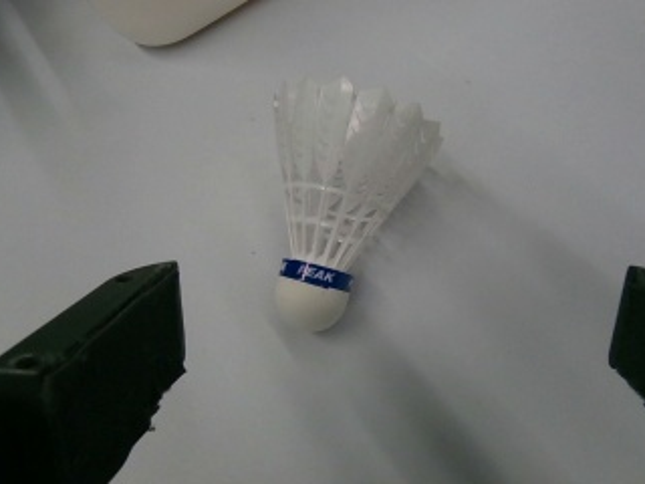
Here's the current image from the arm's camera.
The distance from the camera to the white feather shuttlecock at 341,216 is 14.3 cm.
distance from the spot at 41,230 to the white feather shuttlecock at 341,216 is roughly 15.7 cm
Straight-line distance, the spot at 194,426 to the spot at 27,265: 11.6 cm.
The spot at 168,178 lies at roughly 21.1 cm from the camera.
In this photo, of the spot at 254,426 and the spot at 27,265, the one closer to the camera is the spot at 254,426.
Measured from the camera, the spot at 200,152 is 21.4 cm away.
Along the camera's viewing axis, the spot at 194,426 is 15.8 cm out.
The distance between the lens and the spot at 41,230 is 21.5 cm.
